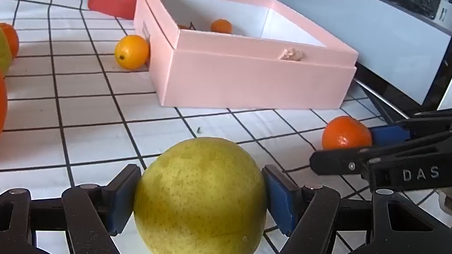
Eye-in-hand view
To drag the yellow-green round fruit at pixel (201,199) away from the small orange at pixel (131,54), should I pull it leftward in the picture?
no
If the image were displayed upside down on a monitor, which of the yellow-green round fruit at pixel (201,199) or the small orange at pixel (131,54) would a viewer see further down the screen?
the small orange
